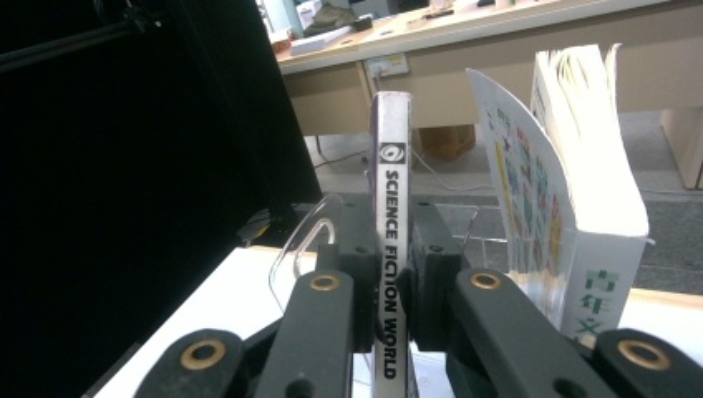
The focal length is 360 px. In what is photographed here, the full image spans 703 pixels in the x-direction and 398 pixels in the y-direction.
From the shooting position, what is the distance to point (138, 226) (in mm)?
1276

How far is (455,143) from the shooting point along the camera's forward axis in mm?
1917

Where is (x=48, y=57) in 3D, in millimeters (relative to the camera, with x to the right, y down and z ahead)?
(-862, -406, 1020)

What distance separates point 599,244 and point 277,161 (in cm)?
155.9

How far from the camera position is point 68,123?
1.072 m

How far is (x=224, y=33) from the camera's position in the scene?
130.4cm

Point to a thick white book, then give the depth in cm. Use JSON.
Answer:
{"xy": [589, 166], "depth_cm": 12.5}

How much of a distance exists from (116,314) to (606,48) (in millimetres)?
1855

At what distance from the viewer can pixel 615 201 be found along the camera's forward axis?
0.355 ft

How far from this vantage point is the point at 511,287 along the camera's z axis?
0.068 m

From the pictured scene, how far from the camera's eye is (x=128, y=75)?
1217mm

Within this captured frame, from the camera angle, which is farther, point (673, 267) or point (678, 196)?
point (678, 196)

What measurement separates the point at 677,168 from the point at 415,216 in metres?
1.874

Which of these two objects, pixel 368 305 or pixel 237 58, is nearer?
pixel 368 305

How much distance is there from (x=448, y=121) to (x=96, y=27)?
4.324 feet

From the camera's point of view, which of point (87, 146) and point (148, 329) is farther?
point (148, 329)

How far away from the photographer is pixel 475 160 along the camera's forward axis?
6.260 feet

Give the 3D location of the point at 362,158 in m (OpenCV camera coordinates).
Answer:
(0.069, -0.259, 2.277)
